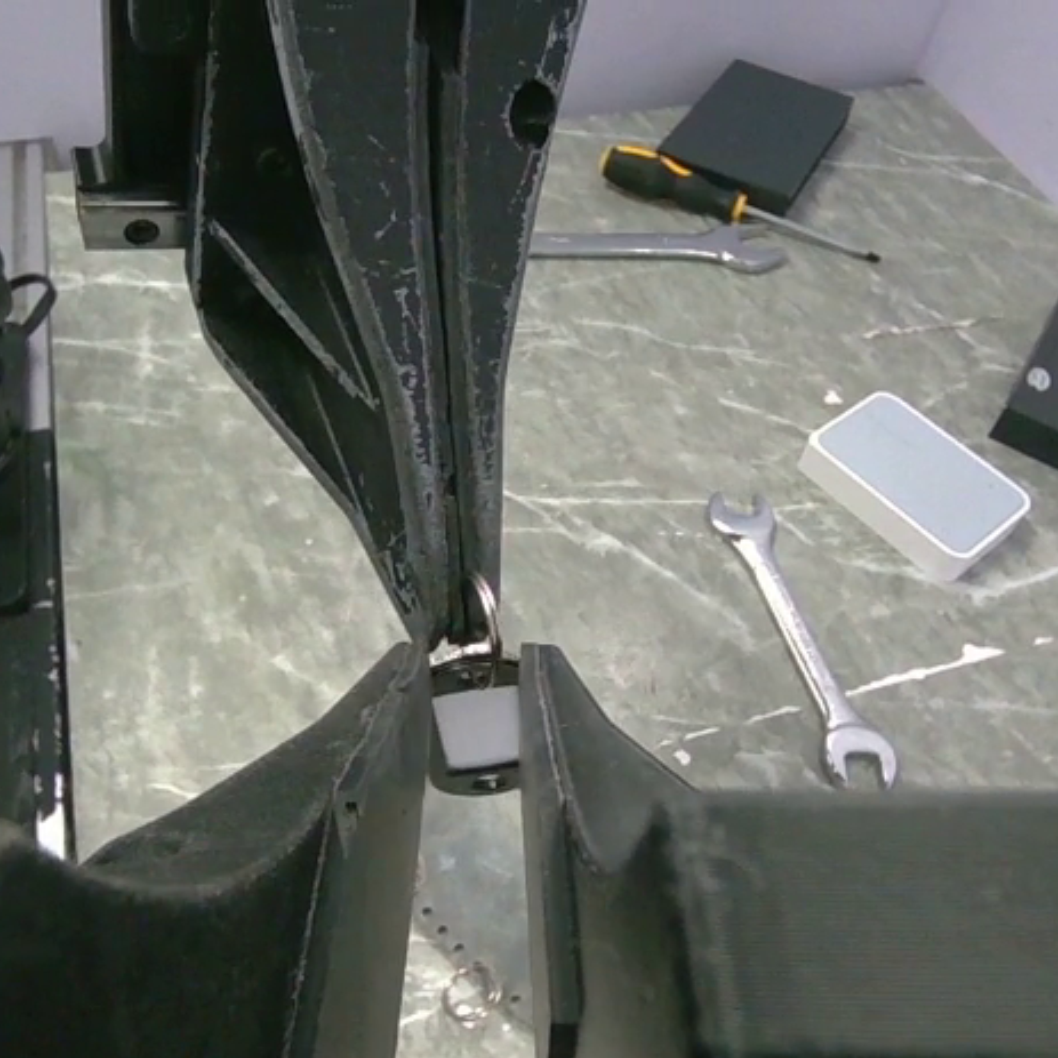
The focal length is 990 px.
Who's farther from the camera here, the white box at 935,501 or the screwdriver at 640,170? the screwdriver
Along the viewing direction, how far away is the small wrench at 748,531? ~0.515 meters
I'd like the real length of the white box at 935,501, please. ~0.104 meters
